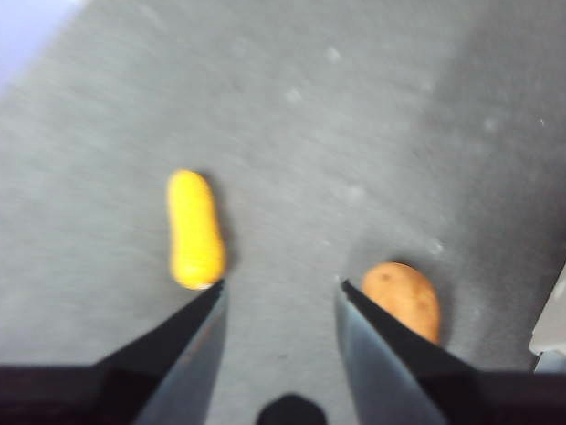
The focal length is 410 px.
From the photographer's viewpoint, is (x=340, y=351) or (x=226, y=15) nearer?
(x=340, y=351)

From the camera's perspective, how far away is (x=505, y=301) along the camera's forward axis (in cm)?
34.5

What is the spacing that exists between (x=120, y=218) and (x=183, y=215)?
0.330 feet

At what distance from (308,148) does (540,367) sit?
0.286 metres

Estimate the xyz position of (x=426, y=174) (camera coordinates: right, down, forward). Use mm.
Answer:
(141, -38, 403)

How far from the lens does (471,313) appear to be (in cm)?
34.8

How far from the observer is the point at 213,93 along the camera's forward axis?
0.504 metres

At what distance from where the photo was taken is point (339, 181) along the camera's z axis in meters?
0.422

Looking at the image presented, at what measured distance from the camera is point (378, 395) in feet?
0.262

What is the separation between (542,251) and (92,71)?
576 millimetres

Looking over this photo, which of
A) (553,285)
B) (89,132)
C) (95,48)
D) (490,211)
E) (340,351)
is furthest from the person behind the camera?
(95,48)

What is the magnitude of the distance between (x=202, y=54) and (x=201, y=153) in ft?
0.485

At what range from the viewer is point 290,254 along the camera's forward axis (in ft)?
1.332

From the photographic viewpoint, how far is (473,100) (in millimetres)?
420

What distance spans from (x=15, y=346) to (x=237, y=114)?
347 millimetres

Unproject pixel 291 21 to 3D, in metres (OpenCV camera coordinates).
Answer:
(0.011, -0.241, 0.519)

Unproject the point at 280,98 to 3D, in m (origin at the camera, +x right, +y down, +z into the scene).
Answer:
(-0.003, -0.133, 0.478)

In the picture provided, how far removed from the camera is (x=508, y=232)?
36.4cm

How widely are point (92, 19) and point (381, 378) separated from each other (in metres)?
0.689

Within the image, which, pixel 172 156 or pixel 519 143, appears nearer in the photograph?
pixel 519 143

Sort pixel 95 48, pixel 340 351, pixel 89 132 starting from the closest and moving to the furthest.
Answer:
pixel 340 351 → pixel 89 132 → pixel 95 48

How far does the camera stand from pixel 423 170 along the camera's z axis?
40.6 cm

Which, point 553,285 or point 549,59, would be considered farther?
point 549,59
